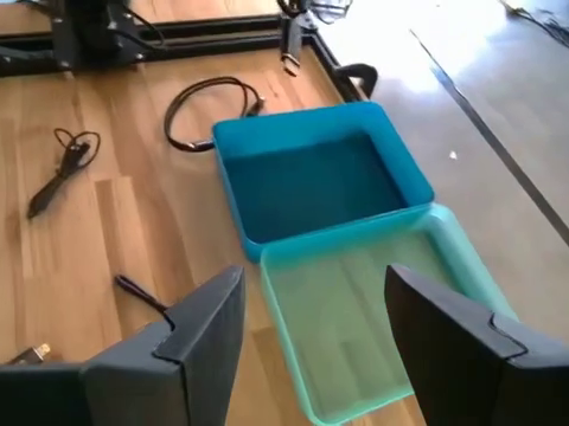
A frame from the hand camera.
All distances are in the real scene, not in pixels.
Distance from pixel column 139, row 178 to pixel column 291, row 388? Roughly is fine.

about 33 centimeters

depth check: pixel column 139, row 178 beyond pixel column 456, row 198? True or false?

false

So how far away from us is pixel column 291, row 388 in this picture? Roughly is fine.

about 41 centimeters

Measure the straight-line distance from pixel column 190, row 234 to pixel column 456, row 198. Roughly is fine.

about 157 centimeters

